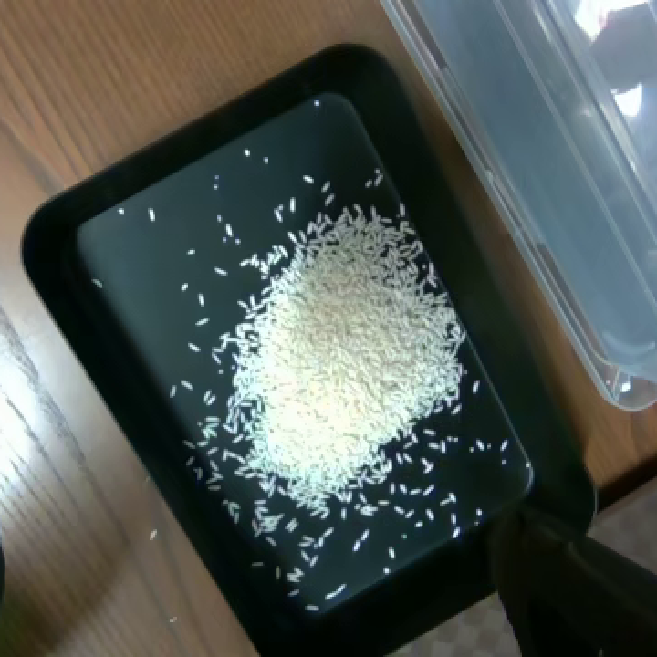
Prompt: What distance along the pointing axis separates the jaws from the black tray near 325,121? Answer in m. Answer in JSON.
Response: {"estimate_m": 0.245}

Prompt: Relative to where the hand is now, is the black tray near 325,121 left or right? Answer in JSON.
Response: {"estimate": "right"}

